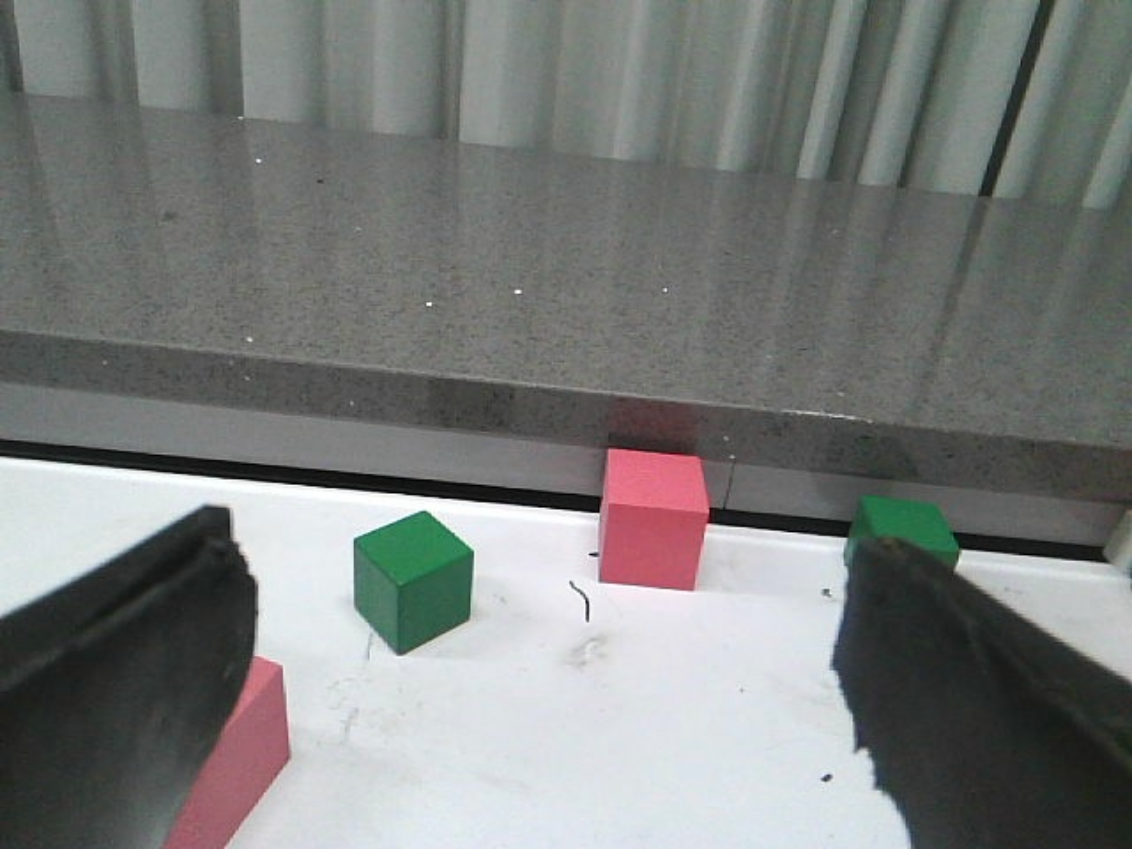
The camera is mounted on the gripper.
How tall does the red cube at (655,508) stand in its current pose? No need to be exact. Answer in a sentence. It's 6 cm tall.
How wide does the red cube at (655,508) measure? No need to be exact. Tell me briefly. 6 cm wide.
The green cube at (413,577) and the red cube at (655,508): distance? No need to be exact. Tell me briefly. Somewhere around 14 cm.
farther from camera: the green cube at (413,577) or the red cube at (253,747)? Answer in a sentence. It would be the green cube.
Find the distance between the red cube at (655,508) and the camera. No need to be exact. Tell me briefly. About 50 cm.
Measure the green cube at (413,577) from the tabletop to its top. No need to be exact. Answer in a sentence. It's 5 cm tall.
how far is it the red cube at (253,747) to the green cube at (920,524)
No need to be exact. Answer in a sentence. That's roughly 39 cm.
